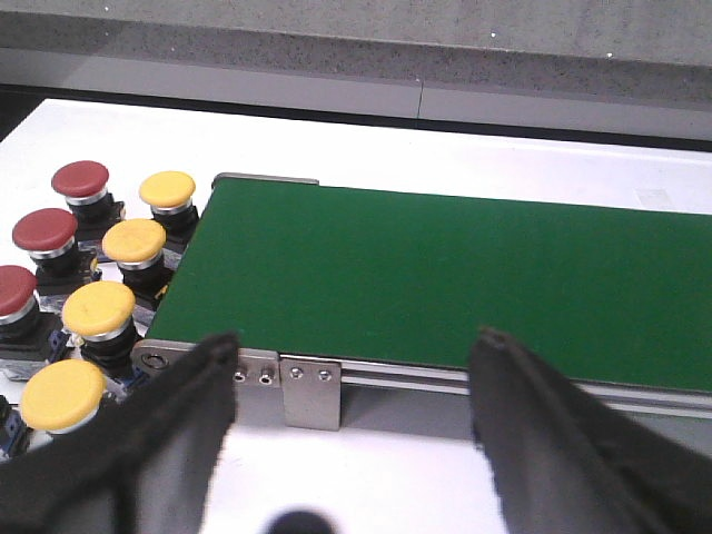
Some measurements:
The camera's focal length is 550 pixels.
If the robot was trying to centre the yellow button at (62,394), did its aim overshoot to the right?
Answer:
Yes.
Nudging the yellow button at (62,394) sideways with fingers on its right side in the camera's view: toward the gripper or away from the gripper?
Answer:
Away from the gripper.
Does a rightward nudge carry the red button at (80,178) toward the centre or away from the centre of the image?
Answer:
Toward the centre.
